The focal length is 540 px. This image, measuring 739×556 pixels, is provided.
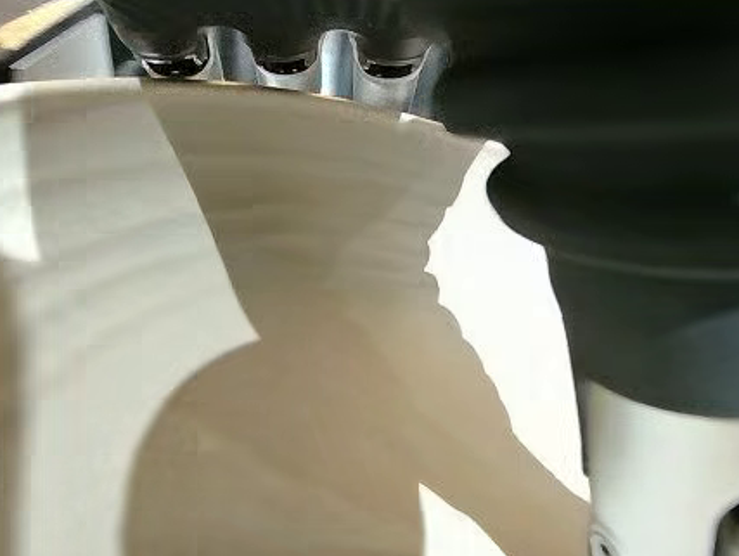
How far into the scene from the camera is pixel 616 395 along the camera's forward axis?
0.053 meters

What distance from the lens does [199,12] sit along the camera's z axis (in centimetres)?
6.1

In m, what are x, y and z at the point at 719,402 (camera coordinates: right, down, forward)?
(0.029, 0.010, 0.048)

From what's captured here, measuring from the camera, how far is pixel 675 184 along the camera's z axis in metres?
0.041

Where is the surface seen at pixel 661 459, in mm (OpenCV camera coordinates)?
(28, 17, 54)

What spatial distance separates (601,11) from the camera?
0.071 meters

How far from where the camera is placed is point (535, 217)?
0.050 metres

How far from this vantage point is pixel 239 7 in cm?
5.8

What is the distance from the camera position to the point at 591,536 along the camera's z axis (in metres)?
0.069

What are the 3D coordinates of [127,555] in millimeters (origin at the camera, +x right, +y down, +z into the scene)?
(-48, 55, 102)

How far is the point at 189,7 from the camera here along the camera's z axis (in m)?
0.059

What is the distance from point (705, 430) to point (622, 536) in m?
0.018

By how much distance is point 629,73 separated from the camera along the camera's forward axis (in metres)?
0.056

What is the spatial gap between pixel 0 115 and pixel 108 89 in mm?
20

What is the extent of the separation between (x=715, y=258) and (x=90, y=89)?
8.3cm
